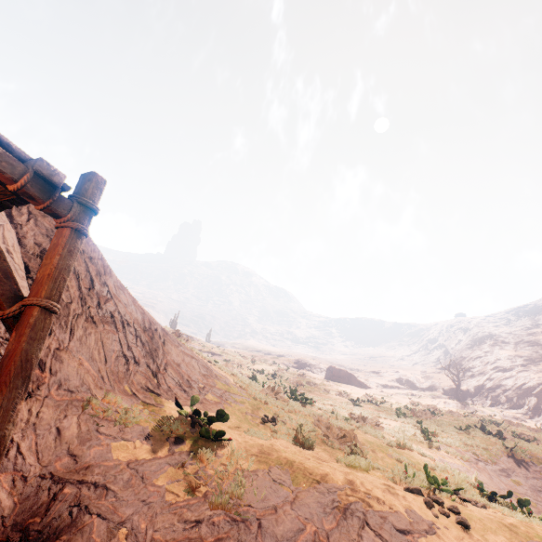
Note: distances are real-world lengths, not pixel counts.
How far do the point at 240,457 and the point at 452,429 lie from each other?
55.7ft

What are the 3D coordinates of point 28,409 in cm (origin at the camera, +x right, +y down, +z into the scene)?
(-342, 196, 408)

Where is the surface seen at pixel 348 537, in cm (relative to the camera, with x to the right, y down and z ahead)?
(86, 301, 338)

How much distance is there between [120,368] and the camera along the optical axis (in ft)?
19.9

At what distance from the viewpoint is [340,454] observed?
7.00 meters

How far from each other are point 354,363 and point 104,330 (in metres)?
73.8

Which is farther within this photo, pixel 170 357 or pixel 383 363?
pixel 383 363

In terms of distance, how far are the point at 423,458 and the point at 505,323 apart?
8132cm

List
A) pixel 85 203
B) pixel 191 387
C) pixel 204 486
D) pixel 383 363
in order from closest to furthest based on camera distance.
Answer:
pixel 85 203, pixel 204 486, pixel 191 387, pixel 383 363

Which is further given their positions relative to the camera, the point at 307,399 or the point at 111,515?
the point at 307,399

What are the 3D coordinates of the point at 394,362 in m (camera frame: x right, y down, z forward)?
(30.38, 22.67, 74.57)

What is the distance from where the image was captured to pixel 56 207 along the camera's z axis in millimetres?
3010

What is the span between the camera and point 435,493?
4.87m

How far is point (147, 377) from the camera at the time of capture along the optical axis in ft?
21.3

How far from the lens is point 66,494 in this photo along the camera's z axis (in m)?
3.49

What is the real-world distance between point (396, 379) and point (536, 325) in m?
35.4

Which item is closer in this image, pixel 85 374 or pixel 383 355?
pixel 85 374

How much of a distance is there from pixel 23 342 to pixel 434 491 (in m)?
6.10

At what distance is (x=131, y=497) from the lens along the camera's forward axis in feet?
11.9

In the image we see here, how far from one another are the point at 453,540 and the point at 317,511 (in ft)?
5.39

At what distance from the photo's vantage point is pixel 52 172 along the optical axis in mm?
2921

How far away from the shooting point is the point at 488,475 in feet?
38.3

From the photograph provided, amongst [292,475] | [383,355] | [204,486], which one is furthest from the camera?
[383,355]
